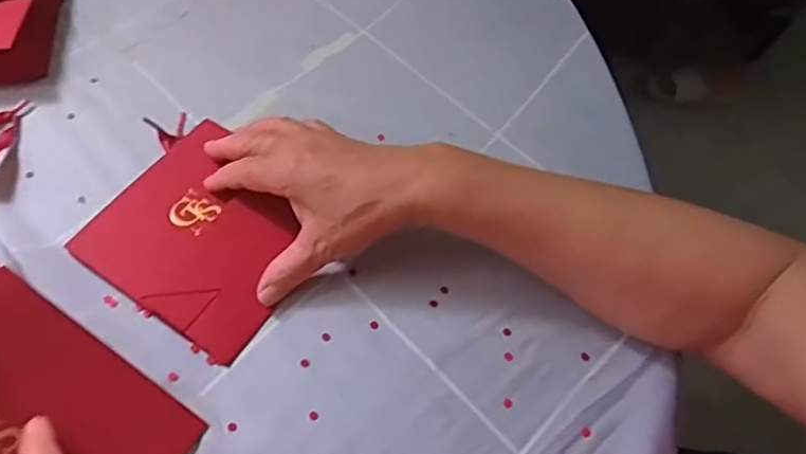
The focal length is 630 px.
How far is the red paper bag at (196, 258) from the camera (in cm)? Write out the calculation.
Opposite edges: (120, 192), (271, 313)
Actual size ≈ 13.1 cm
Size in pixels = √((271 − 120)² + (313 − 192)²) = 193 px
Depth = focal length × actual size / size in pixels = 630 × 13.1 / 193 = 42.8 cm
